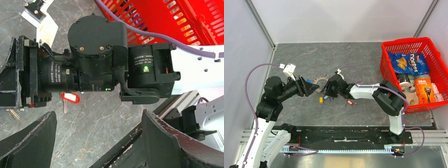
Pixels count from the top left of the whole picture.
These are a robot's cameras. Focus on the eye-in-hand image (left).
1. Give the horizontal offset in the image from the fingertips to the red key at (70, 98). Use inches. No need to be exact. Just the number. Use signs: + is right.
-3
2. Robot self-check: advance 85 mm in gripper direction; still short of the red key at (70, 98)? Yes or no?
yes
